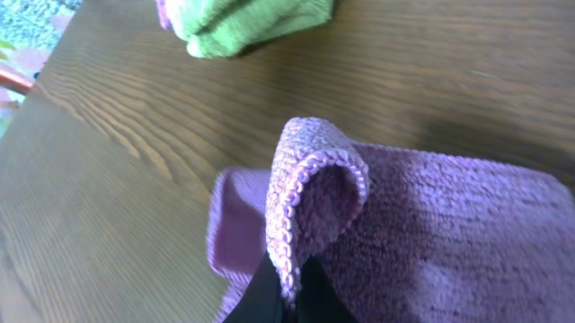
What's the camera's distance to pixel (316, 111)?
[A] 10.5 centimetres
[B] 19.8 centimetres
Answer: B
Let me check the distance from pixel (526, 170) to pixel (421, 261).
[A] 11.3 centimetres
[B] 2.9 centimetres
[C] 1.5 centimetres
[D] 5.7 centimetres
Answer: D
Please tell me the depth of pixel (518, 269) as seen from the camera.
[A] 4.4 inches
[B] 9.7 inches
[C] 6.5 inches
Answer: A
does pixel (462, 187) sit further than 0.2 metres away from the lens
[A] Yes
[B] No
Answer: B
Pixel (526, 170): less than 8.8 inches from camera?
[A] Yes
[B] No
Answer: A
